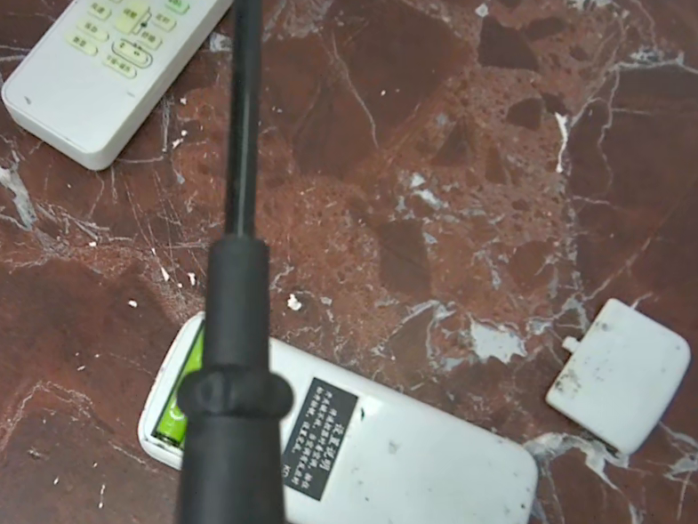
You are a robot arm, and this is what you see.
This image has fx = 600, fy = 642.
How far away does pixel [669, 42] sit from the point where this was shot, in centimetres? Just the number. 32.1
Is pixel [303, 15] farther from the camera than pixel [228, 420], or is it the other way around? pixel [303, 15]
If I'm looking through this camera, how far away is pixel [87, 109], in centimetres? Just the number. 24.3
Estimate how far from the lens pixel [682, 11] is. Give it in centimetres. Just the number. 32.9
Please report the distance between the lens and pixel [156, 400]. Give it in centimetres. Just the number. 20.2
